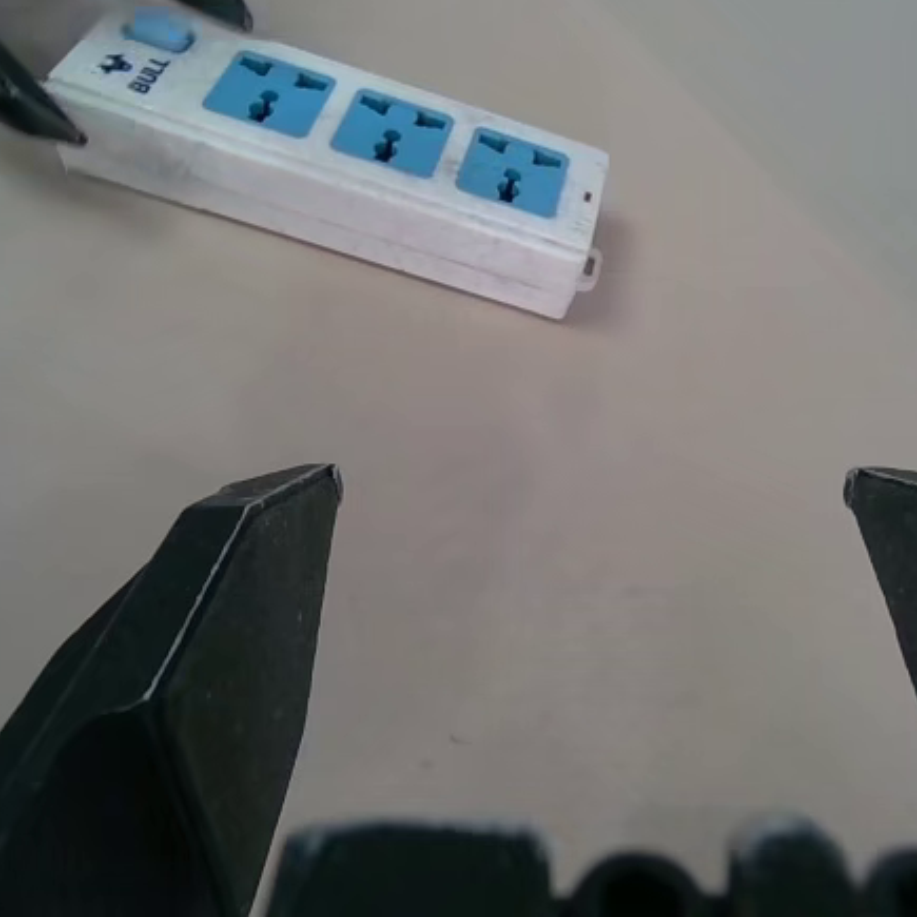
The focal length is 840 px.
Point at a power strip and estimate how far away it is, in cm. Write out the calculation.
Location: (270, 135)
Endpoints: (55, 69), (594, 234)
Span in pixels = sqrt((594 - 55)**2 + (234 - 69)**2) = 564 px
Physical span ~ 16.8 cm
Distance from the camera = focal length * physical span / span in pixels = 840 * 16.8 / 564 = 25.0 cm
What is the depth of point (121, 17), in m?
0.267
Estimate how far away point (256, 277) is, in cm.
26.3
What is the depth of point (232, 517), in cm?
7.3
